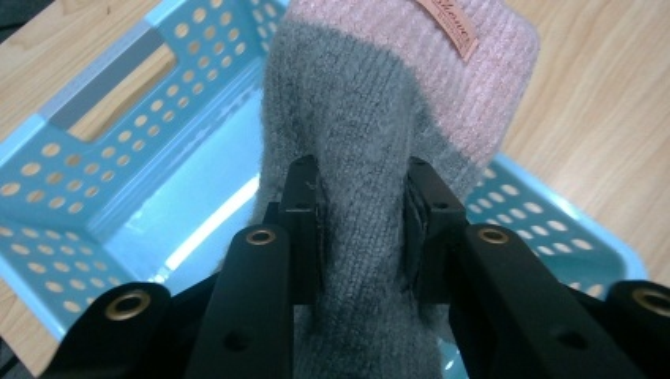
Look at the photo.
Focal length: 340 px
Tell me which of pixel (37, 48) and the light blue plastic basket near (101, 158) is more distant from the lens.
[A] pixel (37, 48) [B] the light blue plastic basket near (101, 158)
[A] pixel (37, 48)
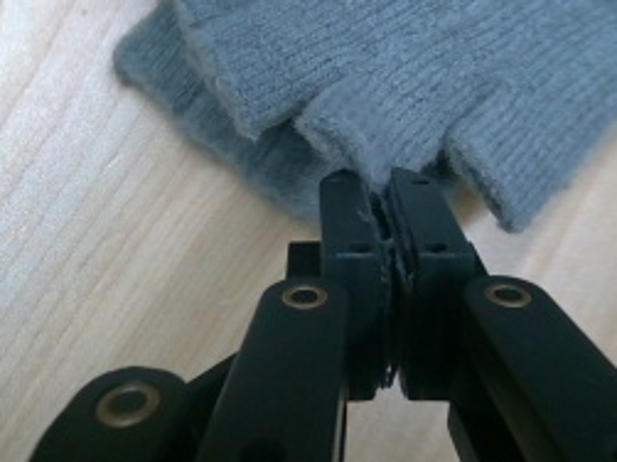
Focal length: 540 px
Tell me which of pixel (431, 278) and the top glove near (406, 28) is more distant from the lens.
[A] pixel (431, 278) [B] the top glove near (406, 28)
[B] the top glove near (406, 28)
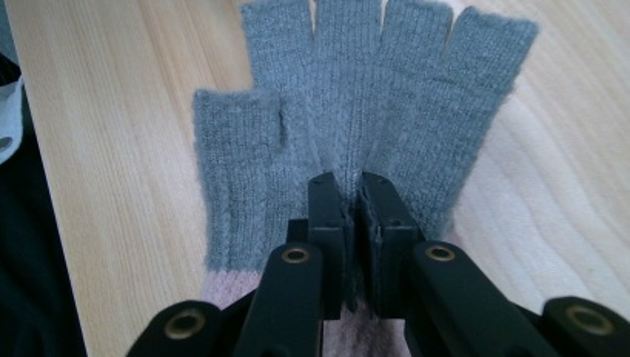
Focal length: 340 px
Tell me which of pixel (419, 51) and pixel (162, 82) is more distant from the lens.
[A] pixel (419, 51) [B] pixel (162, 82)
[B] pixel (162, 82)
